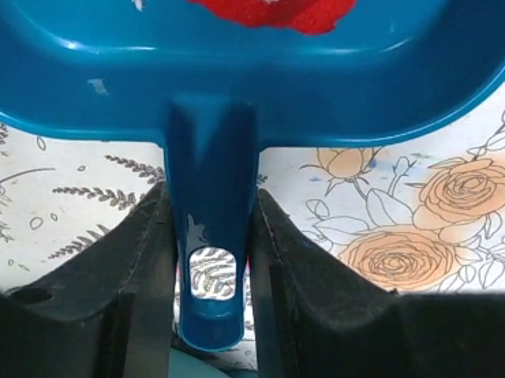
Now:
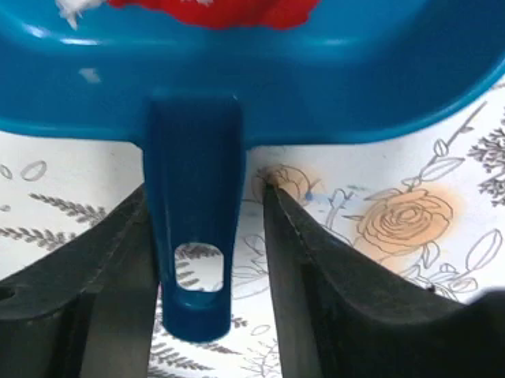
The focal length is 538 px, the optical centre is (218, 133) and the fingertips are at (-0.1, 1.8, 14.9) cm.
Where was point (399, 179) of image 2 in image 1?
[464, 148]
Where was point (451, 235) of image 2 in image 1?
out of view
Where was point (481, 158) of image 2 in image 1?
out of view
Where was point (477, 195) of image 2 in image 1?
out of view
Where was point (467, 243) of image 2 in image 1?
out of view
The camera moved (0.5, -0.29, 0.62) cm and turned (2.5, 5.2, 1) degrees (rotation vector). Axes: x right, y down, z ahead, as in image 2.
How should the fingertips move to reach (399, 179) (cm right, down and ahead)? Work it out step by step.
Match in image 1: (464, 148)
Lens distortion: small
Without the rotation = (464, 148) rotated by (-2.5, -5.2, -1) degrees = (408, 167)
Disparity in y = 167 - 179 = -12 px
Pixels from centre = 167 - 133 = 34 px
Depth = (focal length · move down - pixels from centre · move ahead) / disparity = (538 · (-0.29) - 34 · 0.62) / (-12) = (-156.02 - 21.08) / (-12) = -177.1 / (-12) = 14.8 cm
Right of the camera = (x - centre x) · depth / focal length = (399 - 218) · 14.8 / 538 = 5.0 cm
Down from the camera = (y - centre y) · depth / focal length = (179 - 133) · 14.8 / 538 = 1.3 cm
From the fingertips = (right, down, depth) - fingertips = (5.0, 1.3, 14.8) - (-0.1, 1.8, 14.9) = (5.1, -0.5, -0.1) cm
Would the fingertips close on that exact spot? no
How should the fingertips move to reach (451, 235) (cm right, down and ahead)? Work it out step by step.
Match in image 1: out of view, so can't triangulate
Depth ≈ 16.1 cm
Right of the camera = (x - centre x) · depth / focal length = (451 - 218) · 16.1 / 538 = 7.0 cm
Down from the camera = (y - centre y) · depth / focal length = (235 - 133) · 16.1 / 538 = 3.1 cm
From the fingertips = (right, down, depth) - fingertips = (7.0, 3.1, 16.1) - (-0.1, 1.8, 14.9) = (7.1, 1.3, 1.2) cm
Would the fingertips close on that exact spot? no
